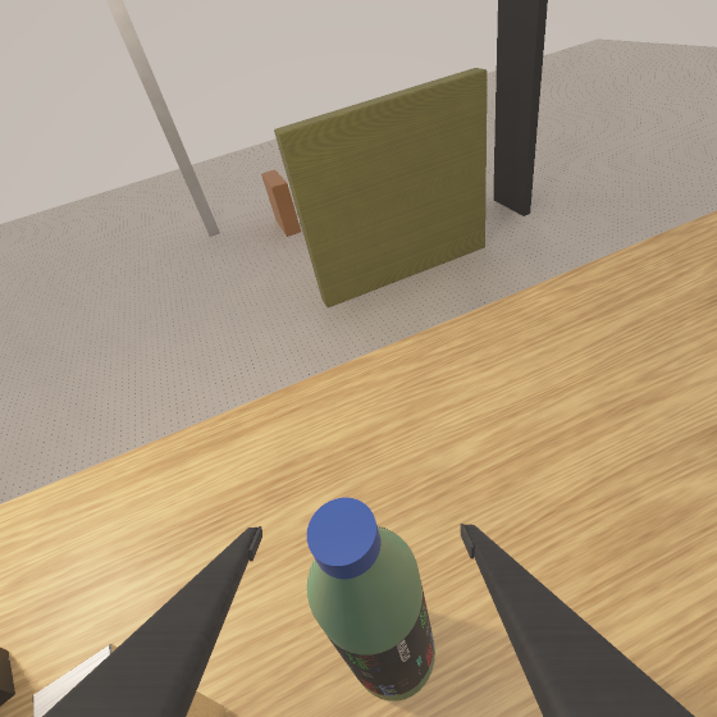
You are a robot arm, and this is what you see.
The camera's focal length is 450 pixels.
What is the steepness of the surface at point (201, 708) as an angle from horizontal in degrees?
90°
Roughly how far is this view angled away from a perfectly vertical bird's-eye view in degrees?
48°
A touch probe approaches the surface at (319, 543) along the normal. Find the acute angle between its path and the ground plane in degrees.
90°
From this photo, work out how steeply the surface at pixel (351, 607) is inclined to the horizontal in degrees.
65°
